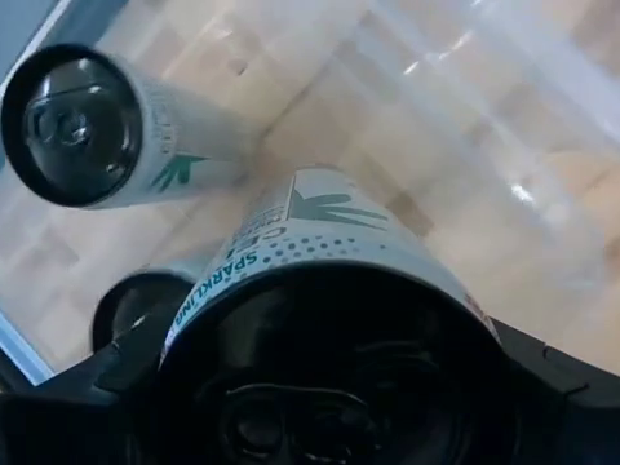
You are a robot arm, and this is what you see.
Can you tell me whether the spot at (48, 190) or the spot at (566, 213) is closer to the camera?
spot at (48, 190)
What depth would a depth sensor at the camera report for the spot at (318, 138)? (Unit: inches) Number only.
11.1
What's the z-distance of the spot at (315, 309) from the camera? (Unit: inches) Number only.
2.6
